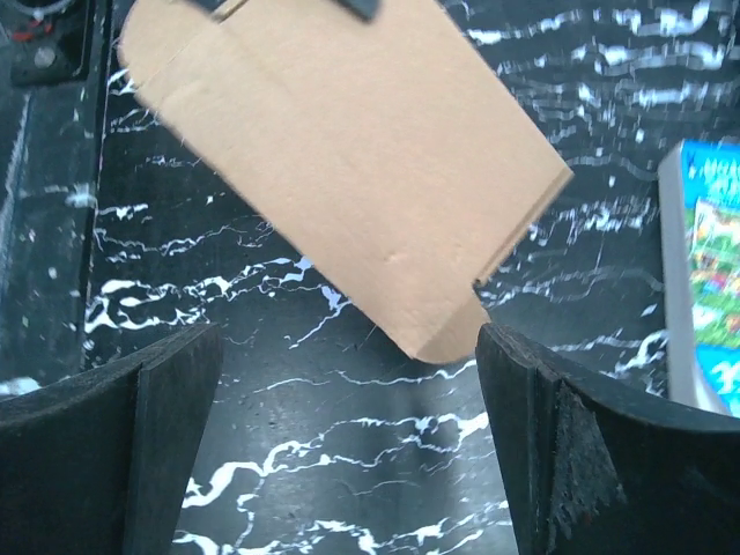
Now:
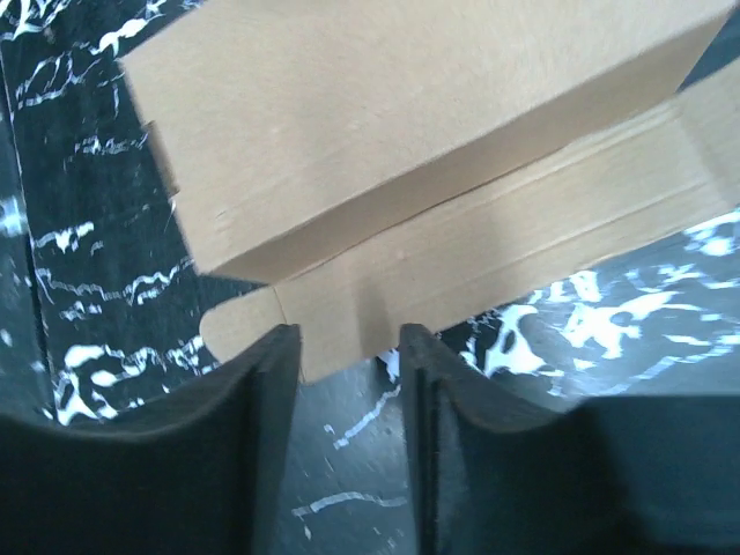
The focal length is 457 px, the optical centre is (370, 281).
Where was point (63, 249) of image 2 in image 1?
[120, 217]
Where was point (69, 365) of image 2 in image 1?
[104, 292]
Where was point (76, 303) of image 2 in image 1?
[121, 252]
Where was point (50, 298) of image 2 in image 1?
[101, 247]
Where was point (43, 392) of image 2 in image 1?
[73, 312]
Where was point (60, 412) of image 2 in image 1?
[87, 324]
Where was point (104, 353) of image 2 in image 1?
[135, 284]
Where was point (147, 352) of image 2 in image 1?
[168, 286]
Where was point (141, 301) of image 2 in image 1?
[172, 253]
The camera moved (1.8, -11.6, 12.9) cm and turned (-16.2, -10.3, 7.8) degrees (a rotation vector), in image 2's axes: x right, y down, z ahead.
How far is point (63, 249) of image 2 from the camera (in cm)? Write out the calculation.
Match in image 1: (120, 217)
Lens distortion: small
Corrected for the turn = (120, 217) rotated by (16.2, 10.3, -7.8) degrees = (190, 117)
Disparity in y = 117 - 249 = -132 px
Pixels from centre = 117 - 281 = -164 px
Depth = (focal length * move down - pixels from centre * move ahead) / disparity = (457 * (-11.6) - (-164) * 12.9) / (-132) = (-5301.2 - (-2115.6)) / (-132) = -3185.6 / (-132) = 24.1 cm
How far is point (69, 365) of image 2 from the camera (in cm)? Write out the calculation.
Match in image 1: (104, 292)
Lens distortion: small
Corrected for the turn = (104, 292) rotated by (16.2, 10.3, -7.8) degrees = (195, 194)
Disparity in y = 194 - 365 = -171 px
Pixels from centre = 194 - 281 = -87 px
Depth = (focal length * move down - pixels from centre * move ahead) / disparity = (457 * (-11.6) - (-87) * 12.9) / (-171) = (-5301.2 - (-1122.3)) / (-171) = -4178.9 / (-171) = 24.4 cm
